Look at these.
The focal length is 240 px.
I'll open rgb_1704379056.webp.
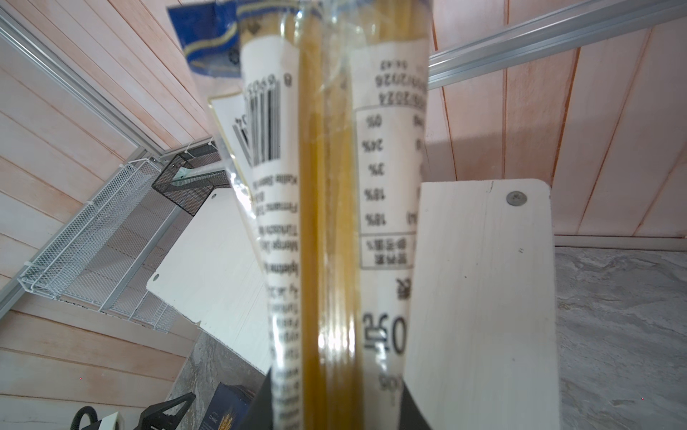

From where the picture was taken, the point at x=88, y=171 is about 61.6 cm away.
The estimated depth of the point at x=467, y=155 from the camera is 40.3 cm.
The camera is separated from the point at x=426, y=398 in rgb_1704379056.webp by 14.8 cm.
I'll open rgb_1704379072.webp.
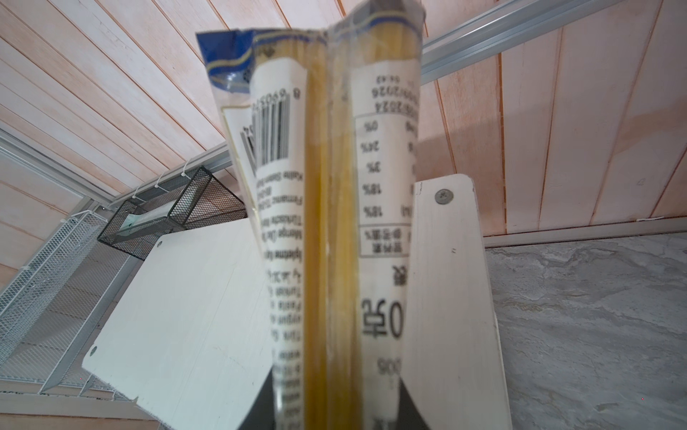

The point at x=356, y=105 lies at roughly 6.3 cm from the camera.
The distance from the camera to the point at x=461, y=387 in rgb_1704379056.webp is 14.3 cm.
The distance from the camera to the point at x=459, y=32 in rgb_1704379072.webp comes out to 24.3 cm.
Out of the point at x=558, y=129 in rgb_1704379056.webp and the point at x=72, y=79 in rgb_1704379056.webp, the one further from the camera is the point at x=72, y=79 in rgb_1704379056.webp.
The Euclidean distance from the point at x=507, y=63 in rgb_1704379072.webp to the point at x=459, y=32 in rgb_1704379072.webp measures 6.3 cm.
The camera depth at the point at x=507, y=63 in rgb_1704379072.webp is 25.4 cm.
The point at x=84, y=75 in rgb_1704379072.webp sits 40.1 cm from the camera.
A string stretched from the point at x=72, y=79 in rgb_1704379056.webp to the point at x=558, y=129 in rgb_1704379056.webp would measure 99.0 cm.
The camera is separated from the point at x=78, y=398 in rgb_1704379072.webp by 59.1 cm.
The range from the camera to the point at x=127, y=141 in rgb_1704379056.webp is 68.1 cm.
